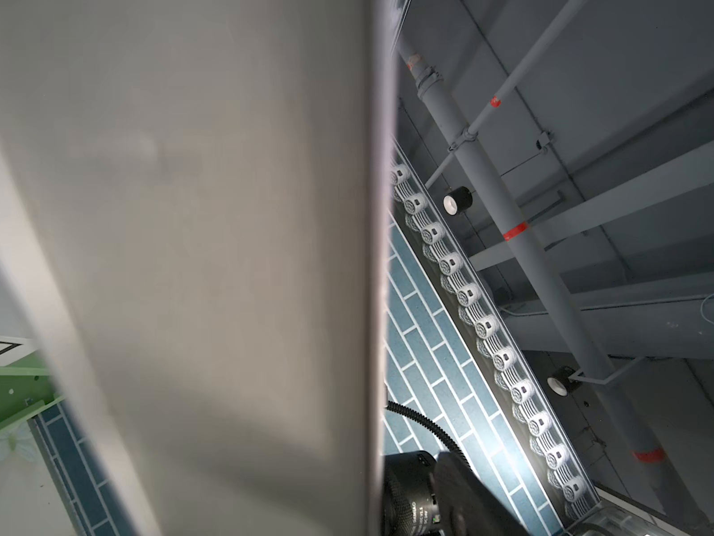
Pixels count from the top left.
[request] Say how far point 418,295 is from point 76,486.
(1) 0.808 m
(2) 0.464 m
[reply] 1
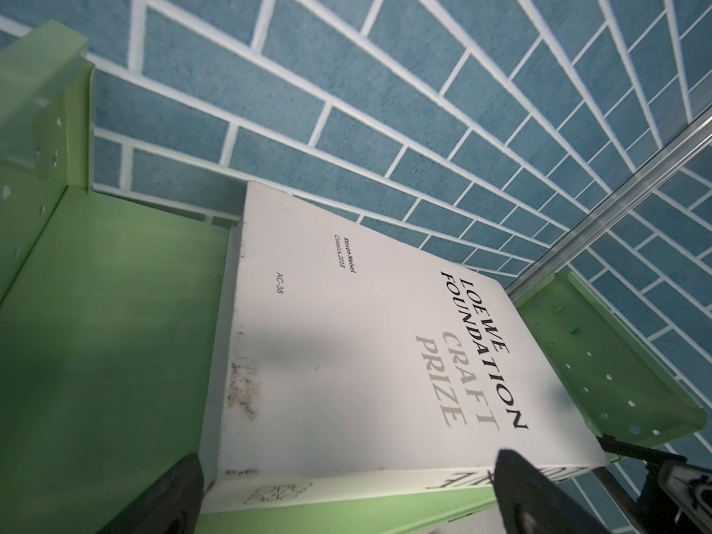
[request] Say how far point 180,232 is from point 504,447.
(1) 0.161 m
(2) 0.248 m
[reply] 2
